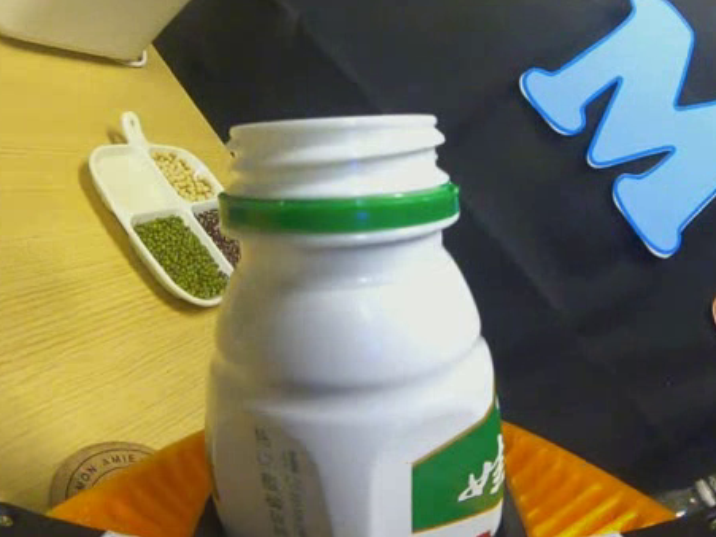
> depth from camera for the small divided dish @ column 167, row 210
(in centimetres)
34.6cm
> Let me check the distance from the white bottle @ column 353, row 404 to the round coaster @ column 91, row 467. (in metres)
0.158m
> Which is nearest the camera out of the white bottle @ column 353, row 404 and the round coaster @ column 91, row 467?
The white bottle
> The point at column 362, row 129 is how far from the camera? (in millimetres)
74mm
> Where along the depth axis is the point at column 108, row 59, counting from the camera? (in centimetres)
47.4cm
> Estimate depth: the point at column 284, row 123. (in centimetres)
7.4cm
